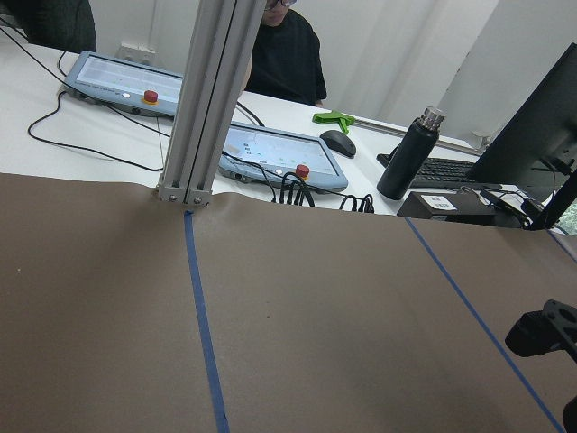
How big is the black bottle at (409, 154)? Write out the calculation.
True span ≈ 23.0 cm
Endpoints: (385, 195), (438, 109)
Span in pixels = √((438 − 385)² + (195 − 109)²) = 101 px
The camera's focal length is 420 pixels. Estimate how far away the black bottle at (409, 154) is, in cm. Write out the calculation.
Distance from the camera = focal length × true span / span in pixels = 420 × 23.0 / 101 = 95.6 cm
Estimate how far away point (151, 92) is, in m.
0.911
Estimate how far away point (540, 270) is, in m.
0.777
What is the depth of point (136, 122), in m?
0.863
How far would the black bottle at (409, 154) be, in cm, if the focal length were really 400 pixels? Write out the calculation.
Distance from the camera = focal length × true span / span in pixels = 400 × 23.0 / 101 = 91.1 cm
